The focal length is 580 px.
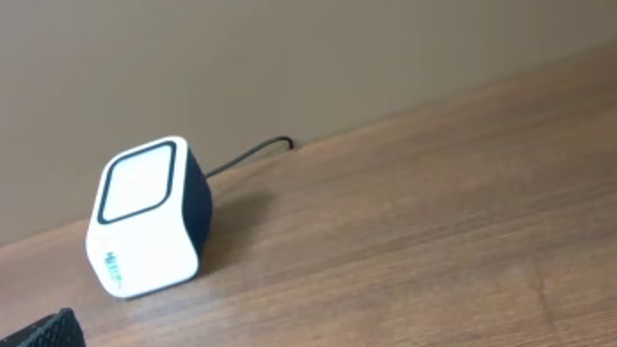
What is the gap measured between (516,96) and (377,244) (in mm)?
228

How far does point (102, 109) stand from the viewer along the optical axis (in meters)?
0.65

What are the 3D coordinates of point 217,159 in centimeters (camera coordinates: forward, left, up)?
(67.1, 10.2, 1.7)

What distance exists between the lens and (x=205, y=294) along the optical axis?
0.48 meters

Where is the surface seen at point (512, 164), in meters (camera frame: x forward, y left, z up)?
(0.456, -0.166, 0.007)

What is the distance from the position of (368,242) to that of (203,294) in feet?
0.46

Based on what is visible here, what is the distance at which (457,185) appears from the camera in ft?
1.52

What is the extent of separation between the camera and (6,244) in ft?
2.45

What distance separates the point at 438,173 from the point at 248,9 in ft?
0.84

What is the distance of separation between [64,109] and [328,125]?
11.34 inches

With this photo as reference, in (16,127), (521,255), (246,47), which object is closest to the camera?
(521,255)

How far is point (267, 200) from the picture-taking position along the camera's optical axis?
1.876 feet

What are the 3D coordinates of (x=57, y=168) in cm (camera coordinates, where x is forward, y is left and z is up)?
(69.0, 28.5, 0.7)

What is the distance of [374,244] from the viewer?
44.2 cm

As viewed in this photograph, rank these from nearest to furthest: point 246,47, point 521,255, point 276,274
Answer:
point 521,255 → point 276,274 → point 246,47

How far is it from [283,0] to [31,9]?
255mm

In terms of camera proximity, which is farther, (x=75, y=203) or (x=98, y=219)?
(x=75, y=203)

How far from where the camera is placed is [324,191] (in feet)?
1.77

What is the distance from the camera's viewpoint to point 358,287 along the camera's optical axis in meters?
0.41

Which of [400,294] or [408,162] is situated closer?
[400,294]

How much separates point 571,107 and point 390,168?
0.17 metres

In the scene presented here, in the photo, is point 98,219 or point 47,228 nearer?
point 98,219

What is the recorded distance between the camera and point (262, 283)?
0.46 metres
